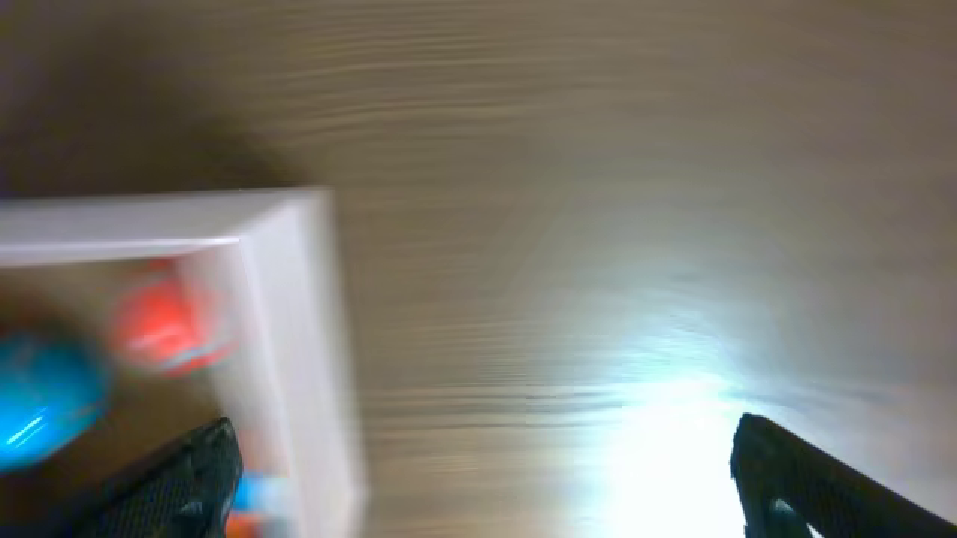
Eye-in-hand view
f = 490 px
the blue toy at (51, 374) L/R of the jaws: left
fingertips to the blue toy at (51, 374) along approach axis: 4.9in
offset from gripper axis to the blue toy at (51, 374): 8.4in left, 3.1in down
